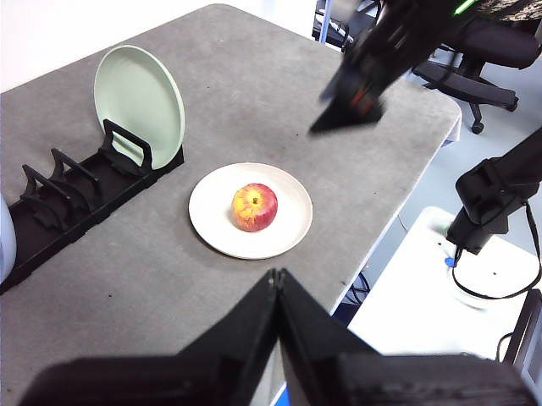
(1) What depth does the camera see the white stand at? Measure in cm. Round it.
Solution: 60 cm
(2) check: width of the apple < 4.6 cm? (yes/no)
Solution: No
